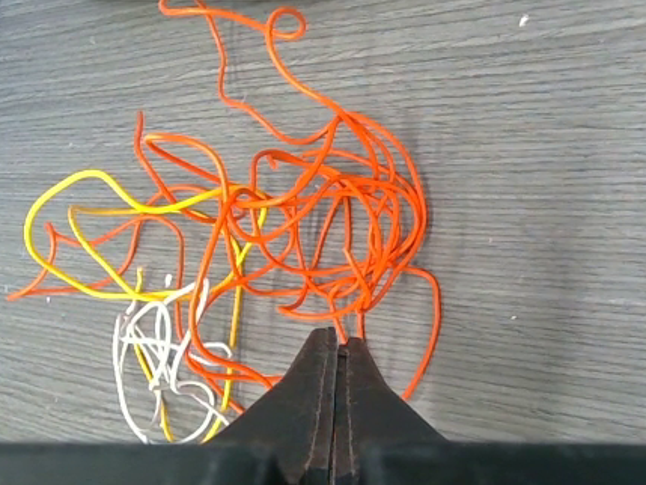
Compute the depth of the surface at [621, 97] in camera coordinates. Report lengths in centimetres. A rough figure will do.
~18 cm.
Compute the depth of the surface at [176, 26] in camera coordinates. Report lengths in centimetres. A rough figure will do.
~27 cm.
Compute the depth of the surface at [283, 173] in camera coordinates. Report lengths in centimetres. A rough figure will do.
~24 cm.
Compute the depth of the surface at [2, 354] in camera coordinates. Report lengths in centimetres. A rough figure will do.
~31 cm.
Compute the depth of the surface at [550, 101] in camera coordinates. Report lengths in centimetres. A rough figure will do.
~19 cm.
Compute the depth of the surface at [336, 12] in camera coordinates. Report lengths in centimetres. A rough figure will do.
~23 cm.
